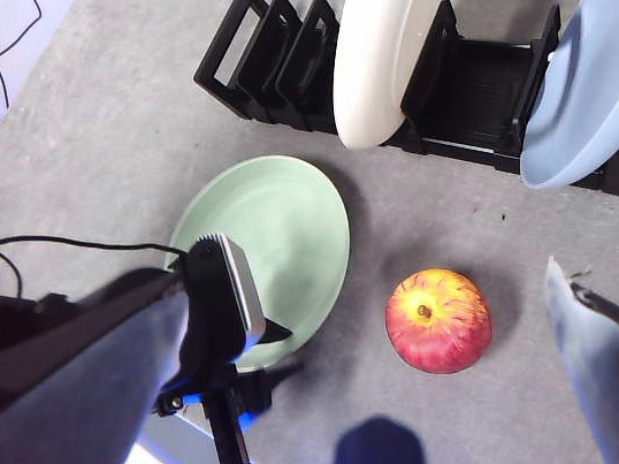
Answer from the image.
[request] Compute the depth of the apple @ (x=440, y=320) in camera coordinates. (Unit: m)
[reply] 0.346m
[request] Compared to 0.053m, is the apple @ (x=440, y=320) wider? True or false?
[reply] true
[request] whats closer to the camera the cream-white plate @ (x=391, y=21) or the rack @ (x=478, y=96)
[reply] the cream-white plate
